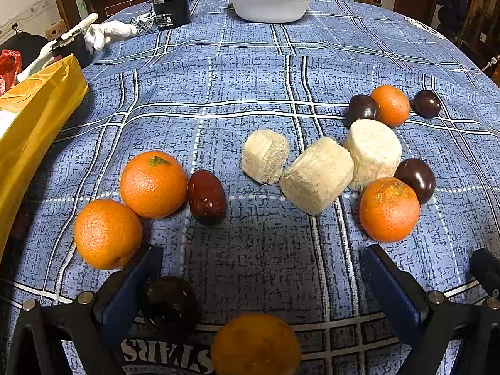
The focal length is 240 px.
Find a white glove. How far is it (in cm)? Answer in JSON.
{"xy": [107, 32], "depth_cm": 25.3}
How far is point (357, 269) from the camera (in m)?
0.105
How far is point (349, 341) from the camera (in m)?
0.084
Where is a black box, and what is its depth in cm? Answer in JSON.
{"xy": [171, 11], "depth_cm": 27.9}
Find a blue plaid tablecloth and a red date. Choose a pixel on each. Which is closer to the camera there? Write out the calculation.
Blue plaid tablecloth: pixel (246, 79), depth: about 19.8 cm
Red date: pixel (206, 195), depth: about 11.5 cm
Depths: 11.5 < 19.8
Answer: red date
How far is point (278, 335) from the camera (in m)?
0.069
